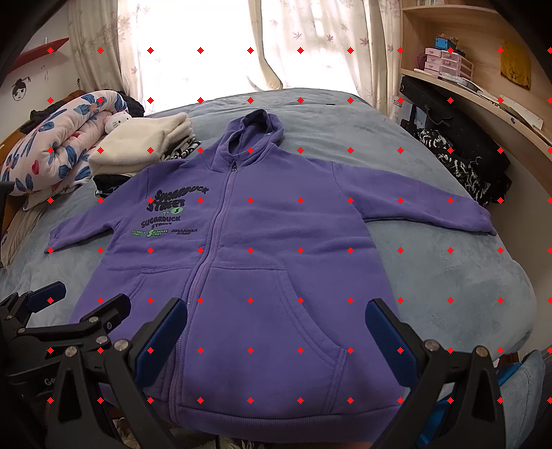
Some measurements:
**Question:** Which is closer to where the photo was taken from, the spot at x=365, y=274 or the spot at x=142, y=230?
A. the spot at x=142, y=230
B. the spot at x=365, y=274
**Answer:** B.

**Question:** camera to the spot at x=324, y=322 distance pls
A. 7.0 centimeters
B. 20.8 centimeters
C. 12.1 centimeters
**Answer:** B.

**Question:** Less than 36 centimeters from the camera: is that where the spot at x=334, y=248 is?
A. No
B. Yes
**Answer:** B.

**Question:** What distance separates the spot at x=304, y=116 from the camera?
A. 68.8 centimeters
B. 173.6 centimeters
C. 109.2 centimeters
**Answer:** A.

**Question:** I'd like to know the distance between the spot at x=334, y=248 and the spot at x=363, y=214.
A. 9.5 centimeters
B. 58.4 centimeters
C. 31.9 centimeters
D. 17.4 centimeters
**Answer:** A.

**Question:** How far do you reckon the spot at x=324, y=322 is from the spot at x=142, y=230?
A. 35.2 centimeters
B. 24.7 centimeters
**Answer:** A.

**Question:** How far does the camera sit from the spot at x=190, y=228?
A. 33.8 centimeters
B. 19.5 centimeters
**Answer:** A.

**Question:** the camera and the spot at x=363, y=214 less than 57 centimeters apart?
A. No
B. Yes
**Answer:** B.

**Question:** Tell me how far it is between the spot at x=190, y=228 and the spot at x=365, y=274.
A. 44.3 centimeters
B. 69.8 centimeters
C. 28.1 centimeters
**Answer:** C.

